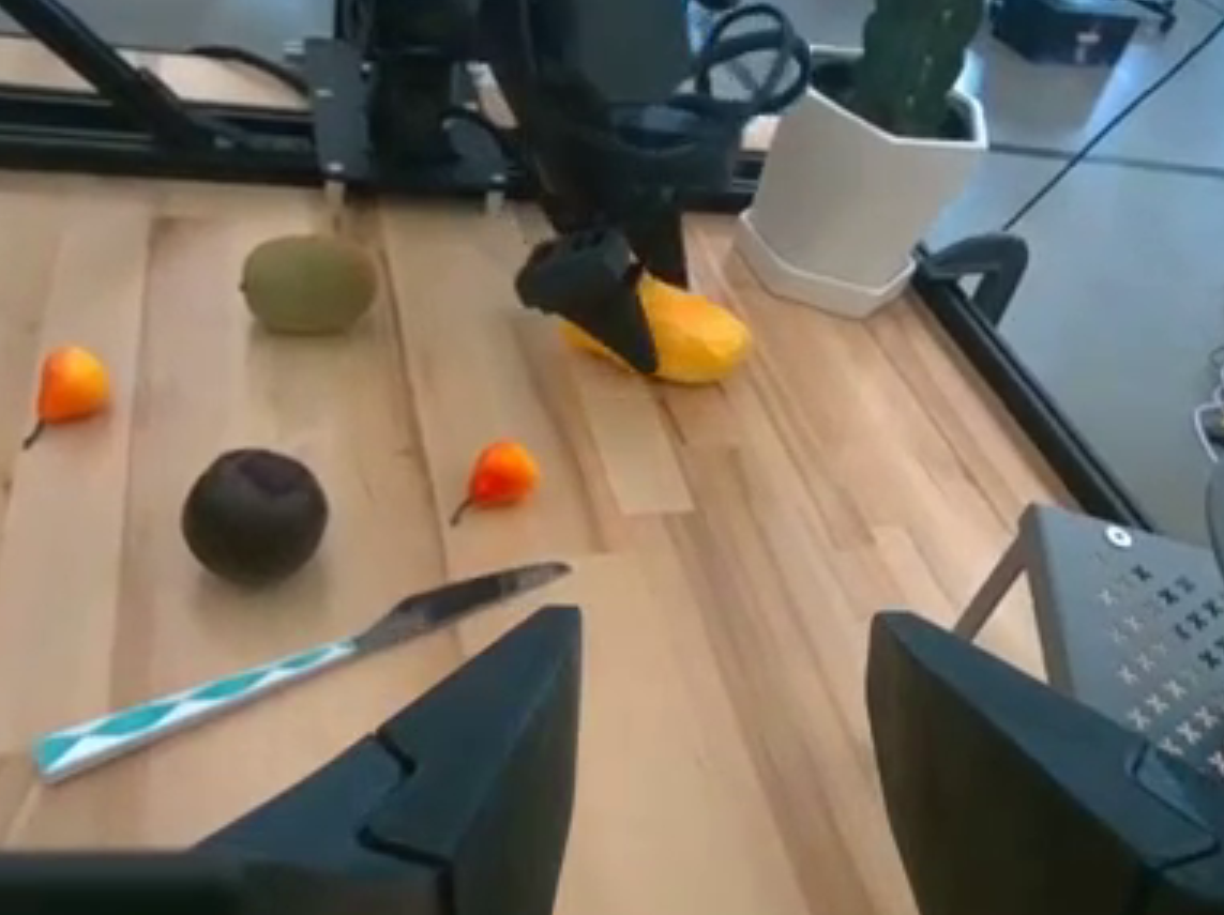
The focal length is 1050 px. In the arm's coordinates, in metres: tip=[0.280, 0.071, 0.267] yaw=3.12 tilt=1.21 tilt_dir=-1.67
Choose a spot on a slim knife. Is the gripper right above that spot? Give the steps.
Slim knife: pixel (88, 746)
Going straight down, the gripper lands: below the image
Error right in the image ≈ -0.158 m
Error up in the image ≈ 0.142 m
Image right, in the arm's axes = (cos(yaw), sin(yaw)) = (cos(3.12), sin(3.12)) = (-1.000, 0.022)
Image up, in the arm's axes = (-sin(yaw), cos(yaw)) = (-0.022, -1.000)
Move = error right × image right + error up × image up = -0.158 × (-1.000, 0.022) + 0.142 × (-0.022, -1.000) = (0.155, -0.145) m
Target = tip + move = (0.280, 0.071) + (0.155, -0.145) = (0.435, -0.074) m
Distance to move = √(0.155² + (-0.145)²) = 0.212 m
Lined up (within 0.02 m)? 0.212 ≥ 0.02, so no
